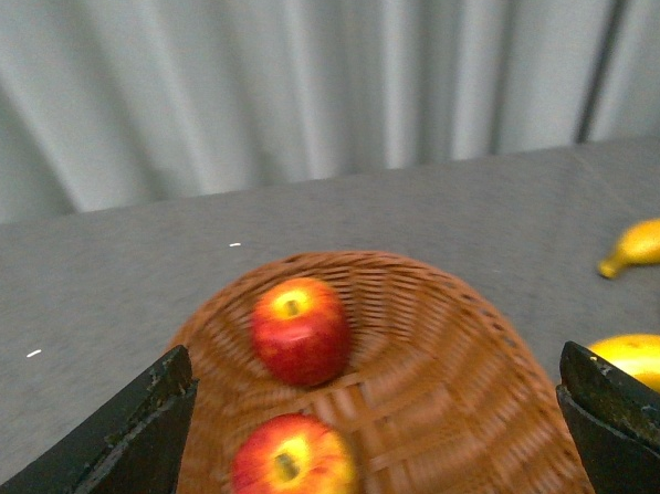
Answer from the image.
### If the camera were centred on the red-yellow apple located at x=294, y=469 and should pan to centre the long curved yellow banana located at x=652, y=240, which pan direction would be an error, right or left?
left

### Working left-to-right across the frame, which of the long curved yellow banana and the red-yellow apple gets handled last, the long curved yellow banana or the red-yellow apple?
the long curved yellow banana

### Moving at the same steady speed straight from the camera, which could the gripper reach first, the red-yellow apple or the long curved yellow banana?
the red-yellow apple

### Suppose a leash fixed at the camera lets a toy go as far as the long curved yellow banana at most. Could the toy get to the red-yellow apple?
yes

